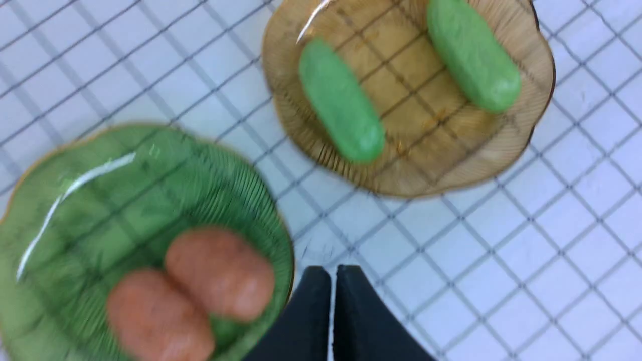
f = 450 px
Judging by eye, the spot at pixel (x=276, y=257) is 362 millimetres from the camera.
The camera sees the spot at pixel (x=457, y=20) at a depth of 388 millimetres.
The range from the camera to the spot at pixel (x=243, y=98) is 411 millimetres.
For the spot at pixel (x=504, y=186) versus the spot at pixel (x=166, y=344), the deeper object is the spot at pixel (x=504, y=186).
